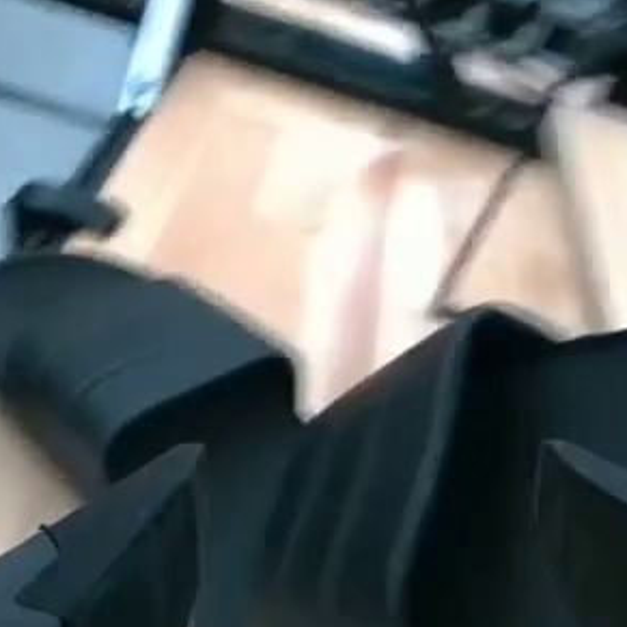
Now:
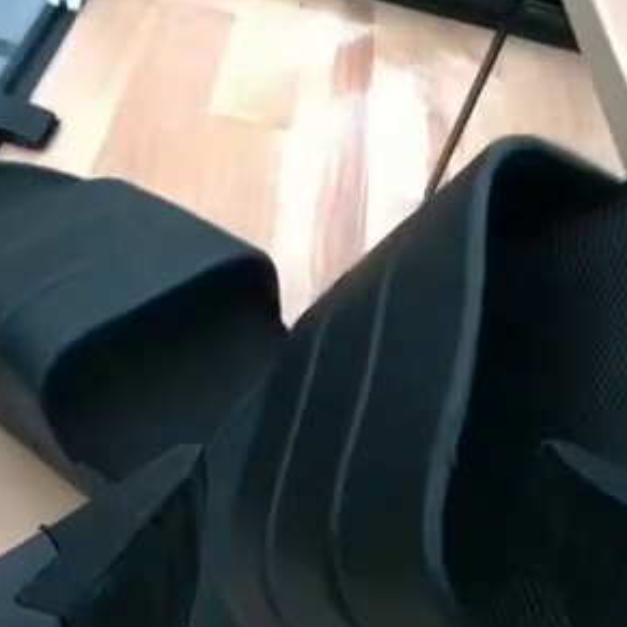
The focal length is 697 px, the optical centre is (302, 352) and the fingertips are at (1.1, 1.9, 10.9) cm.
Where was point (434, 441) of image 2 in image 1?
[404, 513]
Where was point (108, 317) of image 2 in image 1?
[161, 399]
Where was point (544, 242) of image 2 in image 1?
[508, 377]
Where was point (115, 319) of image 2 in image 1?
[166, 401]
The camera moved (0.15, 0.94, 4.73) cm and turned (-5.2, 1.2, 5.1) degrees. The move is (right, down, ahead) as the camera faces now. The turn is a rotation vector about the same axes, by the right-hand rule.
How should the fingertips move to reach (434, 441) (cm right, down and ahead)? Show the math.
Match in image 1: (404, 513)
Lens distortion: small
Corrected for the turn = (404, 513) rotated by (5.2, -1.2, -5.1) degrees = (398, 438)
Shift in x = 398 - 434 = -36 px
Pixels from centre = 398 - 302 = 96 px
Depth = (focal length · move right - pixels from centre · move ahead) / shift = (697 · 0.15 - 96 · 4.73) / (-36) = (104.55 - 454.08) / (-36) = -349.53 / (-36) = 9.7 cm
Right of the camera = (x - centre x) · depth / focal length = (434 - 302) · 9.7 / 697 = 1.8 cm
Down from the camera = (y - centre y) · depth / focal length = (441 - 352) · 9.7 / 697 = 1.2 cm
Offset = (right, down, depth) - fingertips = (1.8, 1.2, 9.7) - (1.1, 1.9, 10.9) = (0.7, -0.7, -1.2) cm
Would closing now pinch that exact spot? maybe
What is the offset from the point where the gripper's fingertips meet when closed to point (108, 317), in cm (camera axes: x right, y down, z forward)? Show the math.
Match in image 1: (161, 399)
Lens distortion: small
Corrected for the turn = (161, 399) rotated by (5.2, -1.2, -5.1) degrees = (148, 349)
Shift in x = 148 - 108 = 40 px
Pixels from centre = 148 - 302 = -154 px
Depth = (focal length · move right - pixels from centre · move ahead) / shift = (697 · 0.15 - (-154) · 4.73) / 40 = (104.55 - (-728.42)) / 40 = 832.97 / 40 = 20.8 cm
Right of the camera = (x - centre x) · depth / focal length = (108 - 302) · 20.8 / 697 = -5.8 cm
Down from the camera = (y - centre y) · depth / focal length = (317 - 352) · 20.8 / 697 = -1.0 cm
Offset = (right, down, depth) - fingertips = (-5.8, -1.0, 20.8) - (1.1, 1.9, 10.9) = (-6.9, -2.9, 9.9) cm
Would closing now pinch that exact spot? no
